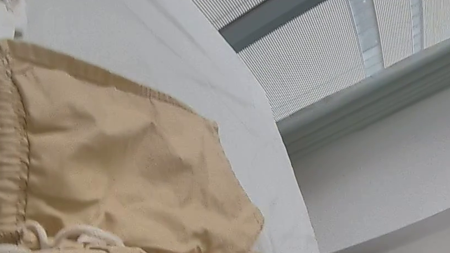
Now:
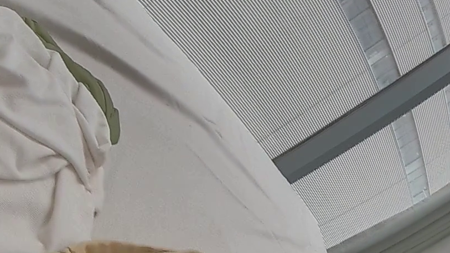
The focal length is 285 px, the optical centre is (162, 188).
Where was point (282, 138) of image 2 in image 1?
[229, 8]
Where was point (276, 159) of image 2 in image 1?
[222, 28]
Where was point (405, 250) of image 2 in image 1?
[353, 123]
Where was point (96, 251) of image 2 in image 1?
[16, 46]
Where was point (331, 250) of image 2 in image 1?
[279, 122]
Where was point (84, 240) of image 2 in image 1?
[6, 38]
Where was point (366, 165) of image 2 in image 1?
[314, 36]
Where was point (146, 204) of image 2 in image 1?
[70, 33]
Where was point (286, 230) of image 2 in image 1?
[226, 86]
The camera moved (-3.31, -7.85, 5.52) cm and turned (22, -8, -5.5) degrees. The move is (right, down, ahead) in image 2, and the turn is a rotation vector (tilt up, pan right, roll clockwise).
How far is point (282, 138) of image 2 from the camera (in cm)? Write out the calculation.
Same point in image 1: (229, 8)
Lens distortion: too large to triangulate
Depth ≈ 137.0 cm
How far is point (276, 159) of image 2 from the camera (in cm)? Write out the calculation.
Same point in image 1: (222, 28)
Lens distortion: too large to triangulate
Depth ≈ 145.2 cm
